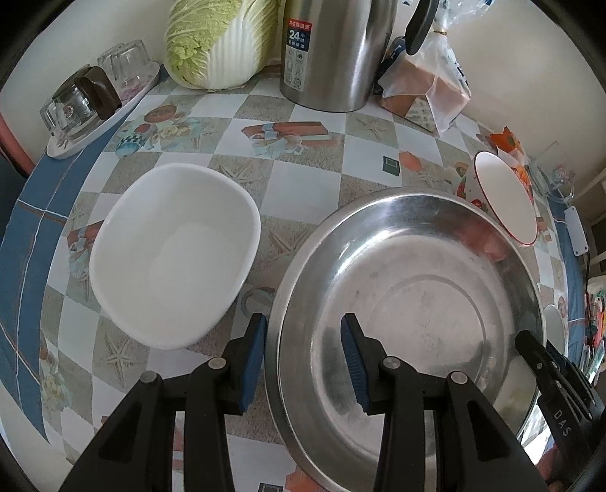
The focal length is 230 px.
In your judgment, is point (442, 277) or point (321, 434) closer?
point (321, 434)

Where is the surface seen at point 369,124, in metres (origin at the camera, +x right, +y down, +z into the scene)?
(0.086, -0.172, 0.249)

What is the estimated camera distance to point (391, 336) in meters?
0.142

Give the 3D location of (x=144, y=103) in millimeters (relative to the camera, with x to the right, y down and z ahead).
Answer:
(-242, -240, 234)

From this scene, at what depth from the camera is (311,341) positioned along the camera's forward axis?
13.4 cm

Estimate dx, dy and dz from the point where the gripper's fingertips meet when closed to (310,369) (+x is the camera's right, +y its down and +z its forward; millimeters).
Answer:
(5, 30, -4)

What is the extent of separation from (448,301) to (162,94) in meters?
0.451

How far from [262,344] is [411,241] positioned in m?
0.133

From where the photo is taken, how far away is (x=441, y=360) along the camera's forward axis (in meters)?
0.138

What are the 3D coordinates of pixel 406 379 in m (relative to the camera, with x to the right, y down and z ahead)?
(0.035, 0.040, 0.065)

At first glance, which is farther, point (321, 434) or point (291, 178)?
point (291, 178)

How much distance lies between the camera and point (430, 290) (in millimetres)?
156

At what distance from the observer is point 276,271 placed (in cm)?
18.1

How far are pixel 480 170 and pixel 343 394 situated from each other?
257 mm

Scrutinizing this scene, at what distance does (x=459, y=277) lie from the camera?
0.162 meters

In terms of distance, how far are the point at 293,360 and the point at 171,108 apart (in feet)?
1.103

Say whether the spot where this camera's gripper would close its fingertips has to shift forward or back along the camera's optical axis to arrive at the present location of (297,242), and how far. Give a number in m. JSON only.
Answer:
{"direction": "forward", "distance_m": 0.059}

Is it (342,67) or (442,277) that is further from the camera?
(342,67)

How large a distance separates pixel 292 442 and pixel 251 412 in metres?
0.070

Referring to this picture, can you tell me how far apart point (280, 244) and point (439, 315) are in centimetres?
13.8

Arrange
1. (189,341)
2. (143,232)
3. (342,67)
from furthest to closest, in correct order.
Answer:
(342,67), (143,232), (189,341)

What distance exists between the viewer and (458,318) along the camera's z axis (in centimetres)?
15.1

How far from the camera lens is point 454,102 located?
7.63 inches

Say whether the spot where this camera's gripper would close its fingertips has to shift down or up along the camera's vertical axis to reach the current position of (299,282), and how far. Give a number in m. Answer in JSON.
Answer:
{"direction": "up", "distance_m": 0.023}

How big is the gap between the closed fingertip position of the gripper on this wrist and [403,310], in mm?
74

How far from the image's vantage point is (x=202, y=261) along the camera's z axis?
0.575 feet

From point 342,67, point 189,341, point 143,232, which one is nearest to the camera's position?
point 189,341
